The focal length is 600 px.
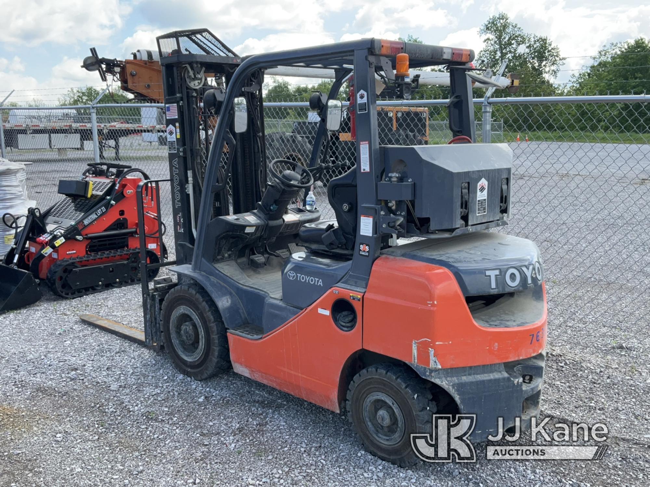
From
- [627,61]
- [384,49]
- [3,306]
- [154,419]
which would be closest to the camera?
[384,49]

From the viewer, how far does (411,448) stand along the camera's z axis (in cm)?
339

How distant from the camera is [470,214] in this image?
3340 mm

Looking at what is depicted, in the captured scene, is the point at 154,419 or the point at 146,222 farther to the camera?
the point at 146,222

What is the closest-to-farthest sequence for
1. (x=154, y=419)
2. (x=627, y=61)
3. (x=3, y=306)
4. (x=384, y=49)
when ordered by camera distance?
(x=384, y=49), (x=154, y=419), (x=3, y=306), (x=627, y=61)

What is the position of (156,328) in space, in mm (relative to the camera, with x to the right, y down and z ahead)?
(-1445, 733, 5164)

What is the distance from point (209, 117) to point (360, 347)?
2710 mm

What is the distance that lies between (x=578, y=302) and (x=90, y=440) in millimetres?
4908

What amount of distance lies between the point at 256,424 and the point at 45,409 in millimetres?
1570

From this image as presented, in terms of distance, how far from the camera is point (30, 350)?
17.7 ft

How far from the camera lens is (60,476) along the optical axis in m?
3.50

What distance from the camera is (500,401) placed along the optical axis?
333 centimetres

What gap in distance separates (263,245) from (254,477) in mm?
2006

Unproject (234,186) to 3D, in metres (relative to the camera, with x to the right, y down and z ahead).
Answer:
(-0.78, -0.49, 5.21)

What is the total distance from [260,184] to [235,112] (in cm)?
153

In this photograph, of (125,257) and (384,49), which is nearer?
(384,49)

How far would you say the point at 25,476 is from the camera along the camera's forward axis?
3506 mm

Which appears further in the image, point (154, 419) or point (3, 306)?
point (3, 306)

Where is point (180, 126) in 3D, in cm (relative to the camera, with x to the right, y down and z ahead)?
(-122, -99, 507)

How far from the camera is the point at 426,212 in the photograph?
3230 mm

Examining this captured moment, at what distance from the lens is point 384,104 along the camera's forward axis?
5605 millimetres

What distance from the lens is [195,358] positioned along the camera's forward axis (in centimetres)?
466

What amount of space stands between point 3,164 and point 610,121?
24.9 ft
